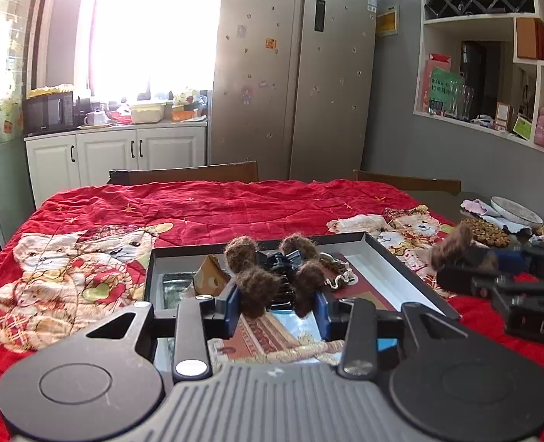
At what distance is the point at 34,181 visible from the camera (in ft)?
5.018

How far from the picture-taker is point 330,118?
5.033 feet

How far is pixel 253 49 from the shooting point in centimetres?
127.6

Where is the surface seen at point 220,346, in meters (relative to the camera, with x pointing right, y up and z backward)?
(-0.050, -0.123, -0.259)

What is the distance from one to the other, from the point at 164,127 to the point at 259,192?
1.300 m

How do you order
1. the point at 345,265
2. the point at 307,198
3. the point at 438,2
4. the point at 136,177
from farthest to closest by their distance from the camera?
the point at 438,2 → the point at 136,177 → the point at 307,198 → the point at 345,265

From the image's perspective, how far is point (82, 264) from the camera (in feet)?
1.162

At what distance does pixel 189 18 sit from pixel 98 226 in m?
2.047

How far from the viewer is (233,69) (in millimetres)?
1299

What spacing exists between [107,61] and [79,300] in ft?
7.379

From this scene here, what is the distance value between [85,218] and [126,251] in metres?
0.174

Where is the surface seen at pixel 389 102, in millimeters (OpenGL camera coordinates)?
(677, 683, -1453)

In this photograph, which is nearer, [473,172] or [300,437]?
[300,437]

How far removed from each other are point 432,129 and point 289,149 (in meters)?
0.778

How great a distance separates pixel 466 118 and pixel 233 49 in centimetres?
120.7

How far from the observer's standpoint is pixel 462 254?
0.162 metres

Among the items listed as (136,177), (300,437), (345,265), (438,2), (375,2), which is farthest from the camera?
(375,2)

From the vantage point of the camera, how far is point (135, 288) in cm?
32.9

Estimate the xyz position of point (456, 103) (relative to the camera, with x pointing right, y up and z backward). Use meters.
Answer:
(0.882, 0.558, -1.079)

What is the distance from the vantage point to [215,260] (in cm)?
30.4

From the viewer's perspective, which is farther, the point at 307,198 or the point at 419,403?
the point at 307,198

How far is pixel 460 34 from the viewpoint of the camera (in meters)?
1.006

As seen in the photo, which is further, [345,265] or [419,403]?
[345,265]
